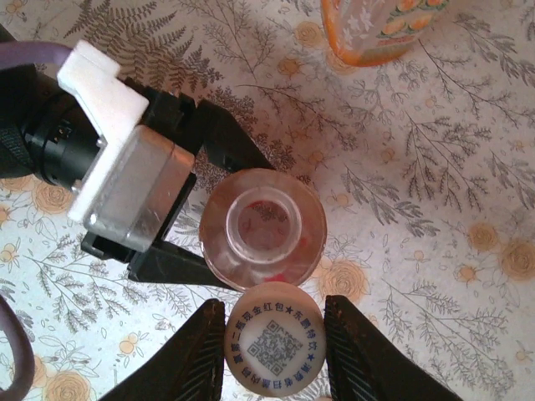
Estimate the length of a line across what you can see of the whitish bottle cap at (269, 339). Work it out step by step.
Real size ≈ 2.8 cm
Opposite edges: (225, 339), (325, 339)
Apparent size = 325 - 225 = 100 px
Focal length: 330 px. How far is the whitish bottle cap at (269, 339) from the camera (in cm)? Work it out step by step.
Distance = focal length * real size / apparent size = 330 * 2.8 / 100 = 9.2 cm
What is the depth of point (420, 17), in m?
0.23
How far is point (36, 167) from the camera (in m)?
0.18
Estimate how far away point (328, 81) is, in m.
0.32
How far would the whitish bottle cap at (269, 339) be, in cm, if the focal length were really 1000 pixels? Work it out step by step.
Distance = focal length * real size / apparent size = 1000 * 2.8 / 100 = 28.0 cm
